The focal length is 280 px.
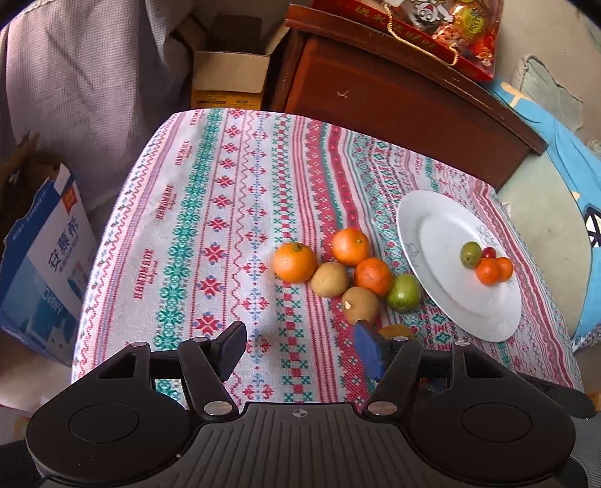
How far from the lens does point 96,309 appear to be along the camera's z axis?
5.82 inches

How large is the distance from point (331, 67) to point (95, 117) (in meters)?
0.349

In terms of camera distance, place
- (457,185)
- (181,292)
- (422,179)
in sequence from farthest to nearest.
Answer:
1. (457,185)
2. (422,179)
3. (181,292)

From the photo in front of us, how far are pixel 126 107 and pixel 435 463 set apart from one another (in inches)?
18.66

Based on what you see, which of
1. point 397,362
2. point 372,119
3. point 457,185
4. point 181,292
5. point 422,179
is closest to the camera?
point 397,362

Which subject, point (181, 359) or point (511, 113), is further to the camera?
point (511, 113)

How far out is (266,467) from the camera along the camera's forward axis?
4.1 centimetres

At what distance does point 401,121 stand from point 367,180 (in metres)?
0.119

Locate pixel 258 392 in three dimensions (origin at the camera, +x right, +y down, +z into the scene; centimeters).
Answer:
(-2.6, 8.1, 15.6)

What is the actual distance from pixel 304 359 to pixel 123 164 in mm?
426

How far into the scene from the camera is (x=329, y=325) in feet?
0.651

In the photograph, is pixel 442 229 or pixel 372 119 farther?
pixel 372 119

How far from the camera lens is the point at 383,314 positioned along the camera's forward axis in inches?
8.69

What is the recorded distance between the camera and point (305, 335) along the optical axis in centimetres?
19.0

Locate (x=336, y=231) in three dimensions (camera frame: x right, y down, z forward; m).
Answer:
(0.032, -0.026, 0.255)

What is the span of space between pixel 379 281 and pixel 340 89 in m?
0.251

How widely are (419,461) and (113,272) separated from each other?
0.663ft

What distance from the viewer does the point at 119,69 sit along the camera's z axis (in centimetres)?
25.9

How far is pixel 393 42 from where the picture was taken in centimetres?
23.7

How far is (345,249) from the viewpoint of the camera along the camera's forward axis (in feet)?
0.736

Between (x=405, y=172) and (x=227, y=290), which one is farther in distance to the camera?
(x=405, y=172)

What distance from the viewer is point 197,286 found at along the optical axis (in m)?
0.186

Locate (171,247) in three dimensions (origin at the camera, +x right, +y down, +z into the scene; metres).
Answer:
(-0.098, -0.009, 0.195)
